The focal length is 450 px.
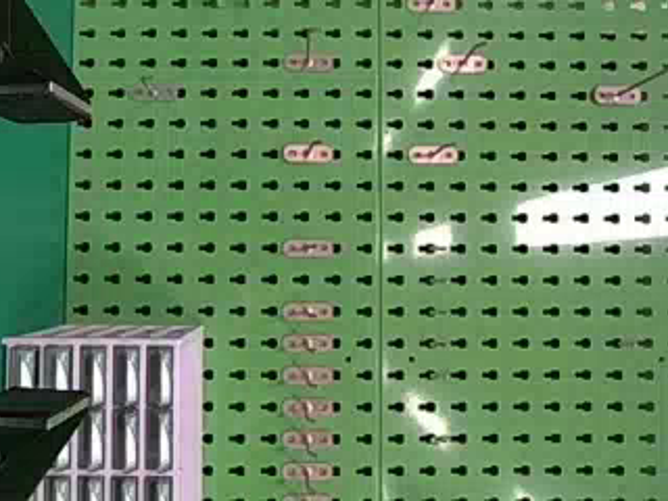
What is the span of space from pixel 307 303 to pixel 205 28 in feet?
1.565

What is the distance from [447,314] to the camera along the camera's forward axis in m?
0.736

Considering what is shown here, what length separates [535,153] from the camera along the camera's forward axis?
757 millimetres

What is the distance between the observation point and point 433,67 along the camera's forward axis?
77.1 cm

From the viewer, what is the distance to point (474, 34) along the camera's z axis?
0.756m

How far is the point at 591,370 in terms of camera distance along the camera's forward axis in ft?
2.475

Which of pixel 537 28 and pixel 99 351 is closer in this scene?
pixel 99 351

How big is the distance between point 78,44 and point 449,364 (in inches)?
31.18

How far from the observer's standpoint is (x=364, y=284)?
2.376 feet

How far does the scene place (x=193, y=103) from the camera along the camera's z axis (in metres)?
0.710

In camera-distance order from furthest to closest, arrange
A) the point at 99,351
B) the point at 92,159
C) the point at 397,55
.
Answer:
the point at 397,55
the point at 92,159
the point at 99,351

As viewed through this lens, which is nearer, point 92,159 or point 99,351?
point 99,351

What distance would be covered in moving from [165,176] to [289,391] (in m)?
0.395

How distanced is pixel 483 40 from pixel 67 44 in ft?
2.194

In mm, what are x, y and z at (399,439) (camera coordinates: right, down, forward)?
(106, 310, 748)

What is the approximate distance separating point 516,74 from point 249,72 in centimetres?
43.3

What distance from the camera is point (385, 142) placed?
737 mm

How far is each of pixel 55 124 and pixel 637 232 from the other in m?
0.934

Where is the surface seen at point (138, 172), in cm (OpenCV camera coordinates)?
(-31.4, -12.6, 69.7)

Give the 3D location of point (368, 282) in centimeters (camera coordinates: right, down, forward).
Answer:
(5.4, 5.3, 74.8)

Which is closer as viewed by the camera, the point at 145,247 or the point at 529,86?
the point at 145,247

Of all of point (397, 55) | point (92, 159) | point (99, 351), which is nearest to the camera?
point (99, 351)

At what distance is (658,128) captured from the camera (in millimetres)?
777
